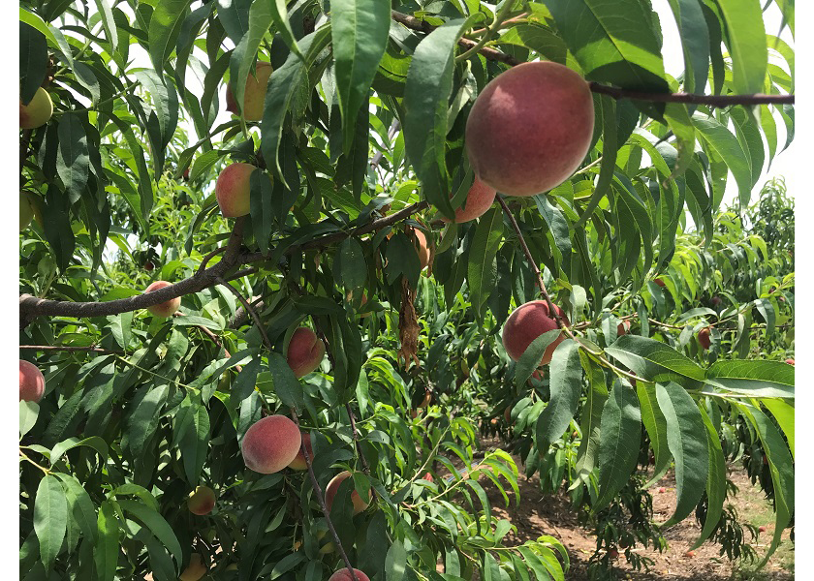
Looking through the camera, the thin twig at (71, 349) is about 96.4cm away.
To fit around the large red peach at (530, 128), the fingers should spread 6.4cm.
